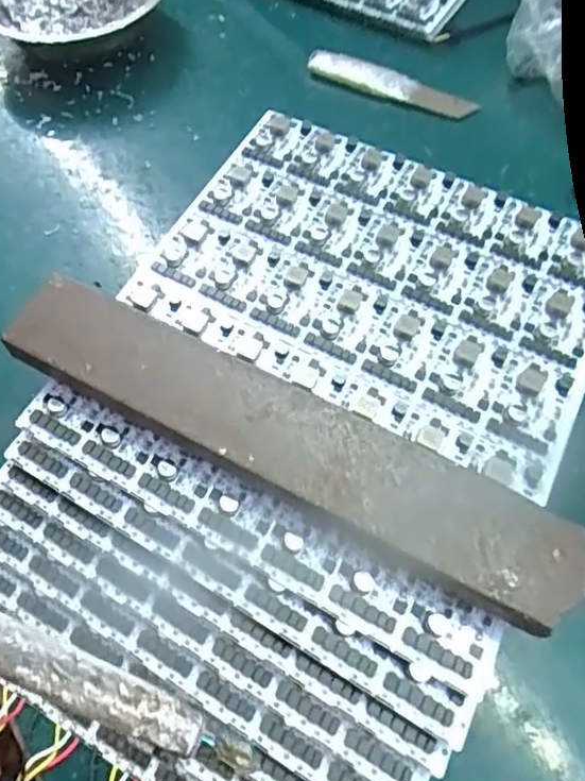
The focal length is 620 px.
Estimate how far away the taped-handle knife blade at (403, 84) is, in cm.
37.8
